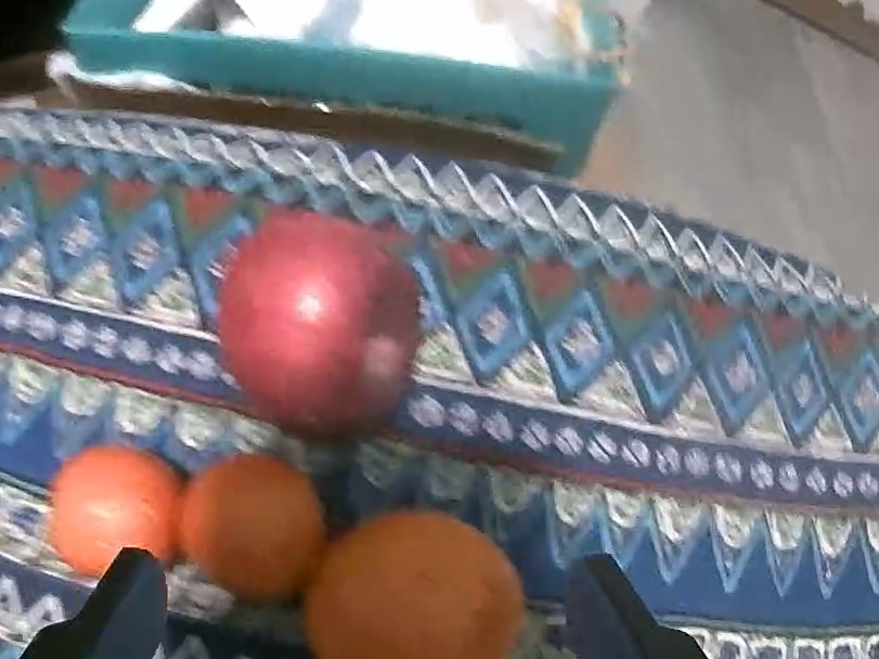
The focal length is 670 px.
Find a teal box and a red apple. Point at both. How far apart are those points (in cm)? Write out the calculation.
Teal box: pixel (556, 108), depth ≈ 36.4 cm
Red apple: pixel (315, 305), depth ≈ 19.0 cm
Difference across the image ≈ 19.4 cm
Depth difference = 36.4 − 19.0 = 17.4 cm
Straight-line distance = √(difference across the image² + depth difference²) = √(19.4² + 17.4²) = 26.1 cm
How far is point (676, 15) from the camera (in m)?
1.002
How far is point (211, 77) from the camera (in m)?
0.370
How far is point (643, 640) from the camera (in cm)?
8.5
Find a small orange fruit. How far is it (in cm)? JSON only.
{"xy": [117, 495], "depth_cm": 19.3}
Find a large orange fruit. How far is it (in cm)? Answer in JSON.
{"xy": [412, 598], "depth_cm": 17.5}
